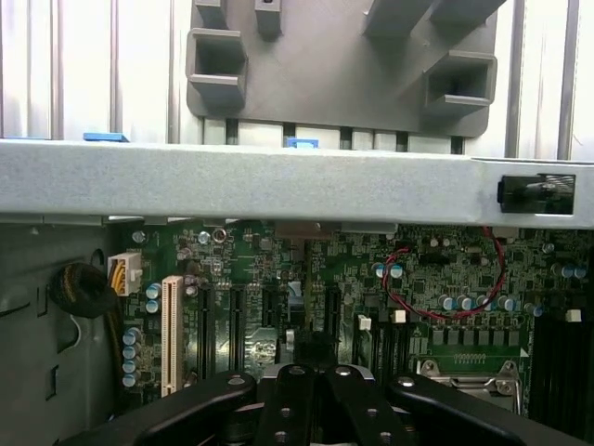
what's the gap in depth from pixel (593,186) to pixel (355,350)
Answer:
6.0 inches
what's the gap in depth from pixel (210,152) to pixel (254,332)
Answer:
6.1 inches
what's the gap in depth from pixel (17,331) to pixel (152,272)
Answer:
3.2 inches
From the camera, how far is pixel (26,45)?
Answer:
9.6 inches
